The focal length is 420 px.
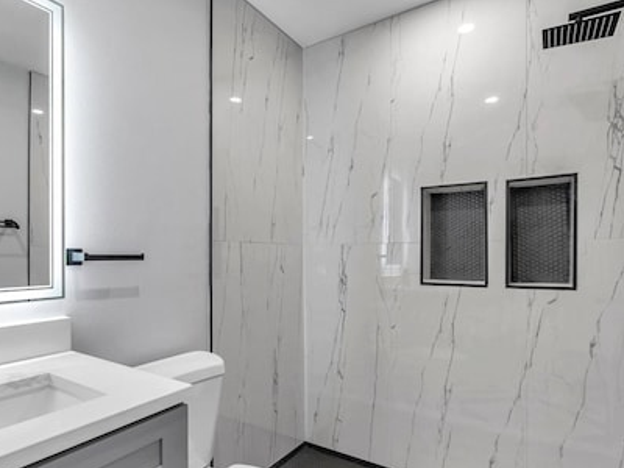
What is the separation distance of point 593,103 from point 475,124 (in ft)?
1.49

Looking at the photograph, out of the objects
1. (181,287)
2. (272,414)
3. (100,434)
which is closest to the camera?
(100,434)

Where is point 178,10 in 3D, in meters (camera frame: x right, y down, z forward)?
(-0.58, -0.96, 1.79)

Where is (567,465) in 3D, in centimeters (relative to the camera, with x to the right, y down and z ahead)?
(110, 103, 193)

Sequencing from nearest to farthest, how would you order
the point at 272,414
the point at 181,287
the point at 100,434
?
the point at 100,434 → the point at 181,287 → the point at 272,414

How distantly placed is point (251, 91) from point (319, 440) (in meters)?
2.09

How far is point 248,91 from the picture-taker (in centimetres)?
221

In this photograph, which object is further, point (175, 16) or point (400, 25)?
point (400, 25)

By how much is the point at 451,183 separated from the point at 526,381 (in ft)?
3.26

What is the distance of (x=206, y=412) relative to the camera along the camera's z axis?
1.50 m

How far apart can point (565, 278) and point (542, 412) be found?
2.02ft

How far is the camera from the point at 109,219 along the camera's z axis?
145 cm

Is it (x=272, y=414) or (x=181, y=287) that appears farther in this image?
(x=272, y=414)

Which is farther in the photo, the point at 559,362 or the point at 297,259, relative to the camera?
the point at 297,259

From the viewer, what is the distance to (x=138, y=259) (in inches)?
59.7

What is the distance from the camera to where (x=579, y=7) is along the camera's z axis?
201 cm

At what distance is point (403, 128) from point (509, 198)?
2.10 feet

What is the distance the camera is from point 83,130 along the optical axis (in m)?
1.37

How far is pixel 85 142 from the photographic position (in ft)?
4.51

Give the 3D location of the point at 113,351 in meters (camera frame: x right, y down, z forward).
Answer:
(-0.73, 0.43, 1.44)

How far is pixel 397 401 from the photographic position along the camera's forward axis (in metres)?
2.31

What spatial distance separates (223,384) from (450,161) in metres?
1.57

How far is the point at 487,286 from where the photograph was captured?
213cm
